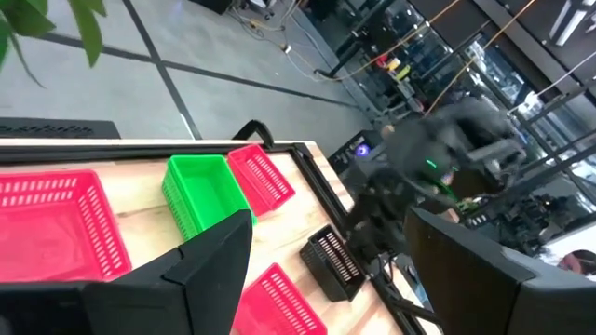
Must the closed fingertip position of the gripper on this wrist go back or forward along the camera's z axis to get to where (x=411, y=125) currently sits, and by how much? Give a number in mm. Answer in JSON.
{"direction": "forward", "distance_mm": 248}

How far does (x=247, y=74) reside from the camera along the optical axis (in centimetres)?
308.7

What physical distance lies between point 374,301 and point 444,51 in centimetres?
437.7

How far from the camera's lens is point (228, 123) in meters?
2.349

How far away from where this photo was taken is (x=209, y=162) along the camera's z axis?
58.2 centimetres

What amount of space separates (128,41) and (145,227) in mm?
2171

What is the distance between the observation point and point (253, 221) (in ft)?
1.900

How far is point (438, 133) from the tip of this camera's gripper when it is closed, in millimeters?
285

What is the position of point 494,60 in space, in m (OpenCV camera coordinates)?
(2.657, -1.518, 4.094)

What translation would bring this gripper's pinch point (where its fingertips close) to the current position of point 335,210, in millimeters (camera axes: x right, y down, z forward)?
(90, 97, 765)

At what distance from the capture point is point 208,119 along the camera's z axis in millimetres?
2205

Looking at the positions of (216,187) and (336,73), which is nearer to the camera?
(216,187)

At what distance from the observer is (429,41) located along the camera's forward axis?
4240 millimetres

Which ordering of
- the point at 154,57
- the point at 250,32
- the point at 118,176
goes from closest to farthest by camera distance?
the point at 118,176
the point at 154,57
the point at 250,32

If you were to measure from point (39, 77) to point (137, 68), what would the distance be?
621 mm

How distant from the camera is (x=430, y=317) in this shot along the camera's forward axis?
73.9 centimetres

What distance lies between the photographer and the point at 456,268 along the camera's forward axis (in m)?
0.077

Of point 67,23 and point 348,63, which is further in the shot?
point 348,63

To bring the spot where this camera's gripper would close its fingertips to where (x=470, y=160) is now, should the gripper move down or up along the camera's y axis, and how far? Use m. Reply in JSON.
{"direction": "up", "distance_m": 0.031}

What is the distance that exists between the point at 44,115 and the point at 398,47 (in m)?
4.089

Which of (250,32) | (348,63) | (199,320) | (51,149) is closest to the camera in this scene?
(199,320)

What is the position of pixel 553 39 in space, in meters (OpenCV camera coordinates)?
(2.824, -1.468, 3.339)

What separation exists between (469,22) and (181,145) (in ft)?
15.848

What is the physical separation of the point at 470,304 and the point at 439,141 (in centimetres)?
30.5

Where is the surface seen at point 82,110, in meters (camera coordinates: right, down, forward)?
(-1.120, -0.309, 1.528)

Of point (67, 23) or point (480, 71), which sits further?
point (480, 71)

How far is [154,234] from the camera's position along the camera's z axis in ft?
1.546
